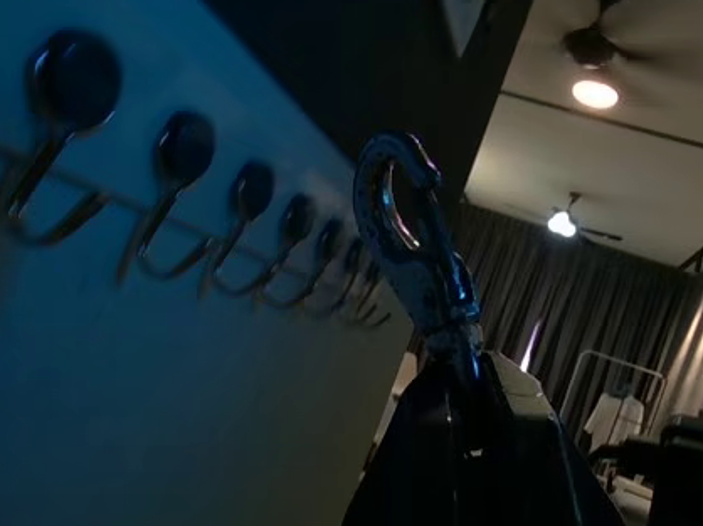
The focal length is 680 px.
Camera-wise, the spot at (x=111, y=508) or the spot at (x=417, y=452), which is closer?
The spot at (x=417, y=452)
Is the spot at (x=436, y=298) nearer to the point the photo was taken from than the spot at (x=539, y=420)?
No
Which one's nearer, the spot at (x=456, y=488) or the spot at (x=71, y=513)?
The spot at (x=456, y=488)
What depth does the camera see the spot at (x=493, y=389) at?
3.4 inches
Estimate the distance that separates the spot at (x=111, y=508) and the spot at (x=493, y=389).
3.1 inches
